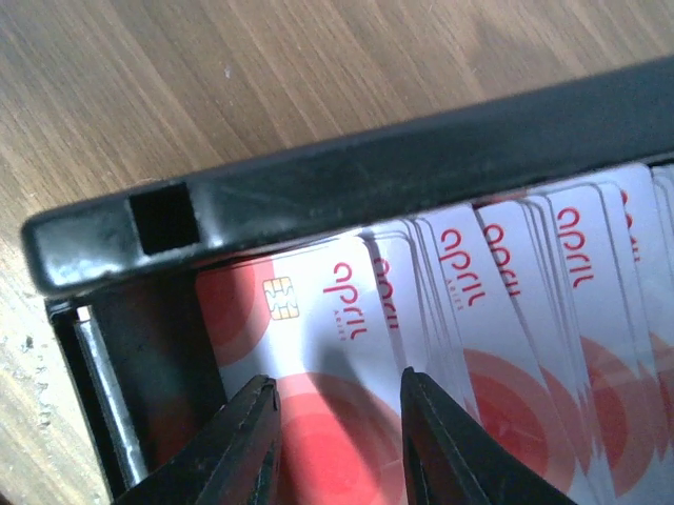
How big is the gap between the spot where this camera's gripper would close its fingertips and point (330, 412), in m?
0.015

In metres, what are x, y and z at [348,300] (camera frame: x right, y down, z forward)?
(0.002, 0.012, 0.103)

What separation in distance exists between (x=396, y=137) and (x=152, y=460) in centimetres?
8.6

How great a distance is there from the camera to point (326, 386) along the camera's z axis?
0.351ft

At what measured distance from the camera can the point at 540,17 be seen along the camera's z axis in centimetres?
11.4

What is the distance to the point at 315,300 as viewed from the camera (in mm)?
105

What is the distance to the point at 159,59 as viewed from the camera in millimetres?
121

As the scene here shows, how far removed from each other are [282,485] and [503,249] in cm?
8.7

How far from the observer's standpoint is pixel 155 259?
45 millimetres

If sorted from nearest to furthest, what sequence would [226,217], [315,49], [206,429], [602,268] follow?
[226,217], [206,429], [602,268], [315,49]

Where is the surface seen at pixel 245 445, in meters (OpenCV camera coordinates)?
(-0.016, 0.033, 0.070)

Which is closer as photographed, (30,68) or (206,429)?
(206,429)

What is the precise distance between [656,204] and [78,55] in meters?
0.161

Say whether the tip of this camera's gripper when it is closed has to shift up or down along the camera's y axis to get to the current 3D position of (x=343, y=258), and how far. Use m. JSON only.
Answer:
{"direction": "up", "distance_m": 0.032}

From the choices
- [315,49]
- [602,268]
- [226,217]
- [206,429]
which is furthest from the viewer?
[315,49]

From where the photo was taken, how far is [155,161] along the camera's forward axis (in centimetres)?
12.3

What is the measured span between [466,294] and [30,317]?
0.133 metres

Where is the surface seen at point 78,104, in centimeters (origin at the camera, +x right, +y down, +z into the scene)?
(-7.8, -4.5, 12.3)

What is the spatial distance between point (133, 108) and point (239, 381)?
0.086 metres

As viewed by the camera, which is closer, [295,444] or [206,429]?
[206,429]

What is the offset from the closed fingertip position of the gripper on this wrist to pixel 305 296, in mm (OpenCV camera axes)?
(-9, -22, 10)

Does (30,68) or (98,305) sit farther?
(30,68)

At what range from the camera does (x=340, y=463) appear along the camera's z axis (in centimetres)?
10.9

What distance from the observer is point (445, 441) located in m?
0.065

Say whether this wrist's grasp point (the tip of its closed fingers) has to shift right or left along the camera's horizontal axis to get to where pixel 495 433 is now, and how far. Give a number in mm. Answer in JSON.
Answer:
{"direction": "right", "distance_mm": 39}

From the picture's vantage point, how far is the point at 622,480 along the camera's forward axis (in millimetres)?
103
